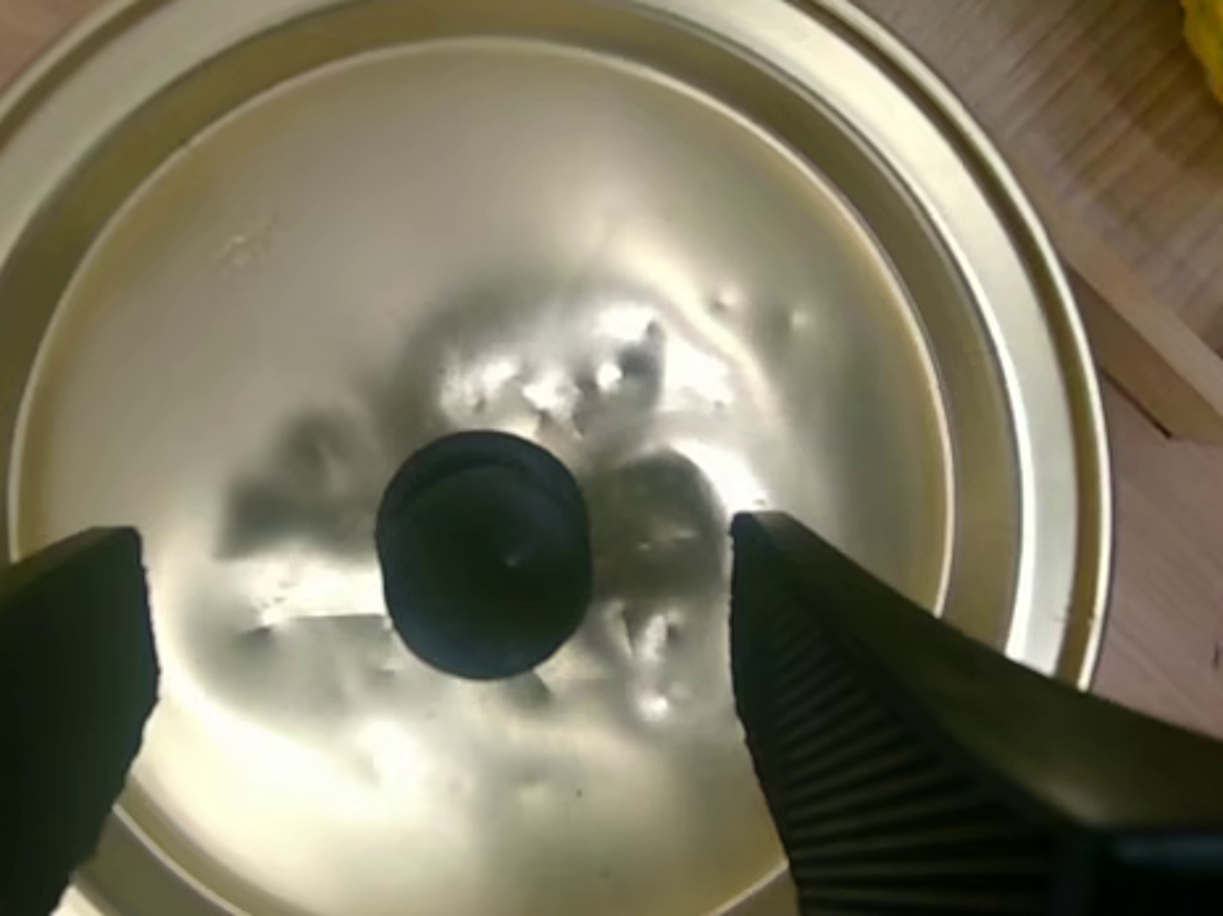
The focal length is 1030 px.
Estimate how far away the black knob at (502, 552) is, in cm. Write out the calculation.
Physical size ~ 2.3 cm
Opposite edges: (382, 570), (590, 540)
Apparent size = sqrt((590 - 382)**2 + (570 - 540)**2) = 210 px
Depth = focal length * physical size / apparent size = 1030 * 2.3 / 210 = 11.3 cm
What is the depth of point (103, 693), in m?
0.107
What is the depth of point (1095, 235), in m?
0.191
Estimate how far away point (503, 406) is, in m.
0.134
